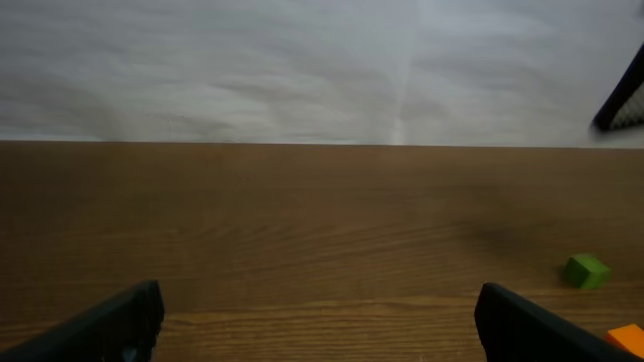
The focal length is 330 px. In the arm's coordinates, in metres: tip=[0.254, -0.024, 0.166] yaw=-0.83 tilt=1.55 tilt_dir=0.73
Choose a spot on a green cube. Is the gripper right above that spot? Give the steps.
Green cube: pixel (587, 273)
Spot straight below the gripper: below the picture
Error right in the picture ≈ 0.293 m
Error up in the picture ≈ 0.209 m
Picture right, in the arm's axes = (cos(yaw), sin(yaw)) = (cos(-0.83), sin(-0.83)) = (0.675, -0.738)
Picture up, in the arm's axes = (-sin(yaw), cos(yaw)) = (0.738, 0.675)
Move = error right · picture right + error up · picture up = 0.293 · (0.675, -0.738) + 0.209 · (0.738, 0.675) = (0.352, -0.075) m
Goal = tip + move = (0.254, -0.024) + (0.352, -0.075) = (0.606, -0.099) m
Distance to move = √(0.352² + (-0.075)²) = 0.360 m
Lined up (within 0.02 m)? 0.360 ≥ 0.02, so no
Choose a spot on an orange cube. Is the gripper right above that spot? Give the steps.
Orange cube: pixel (625, 336)
Spot straight below the gripper: below the picture
Error right in the picture ≈ 0.287 m
Error up in the picture ≈ 0.142 m
Picture right, in the arm's axes = (cos(yaw), sin(yaw)) = (cos(-0.83), sin(-0.83)) = (0.675, -0.738)
Picture up, in the arm's axes = (-sin(yaw), cos(yaw)) = (0.738, 0.675)
Move = error right · picture right + error up · picture up = 0.287 · (0.675, -0.738) + 0.142 · (0.738, 0.675) = (0.299, -0.116) m
Goal = tip + move = (0.254, -0.024) + (0.299, -0.116) = (0.553, -0.140) m
Distance to move = √(0.299² + (-0.116)²) = 0.321 m
Lined up (within 0.02 m)? 0.321 ≥ 0.02, so no
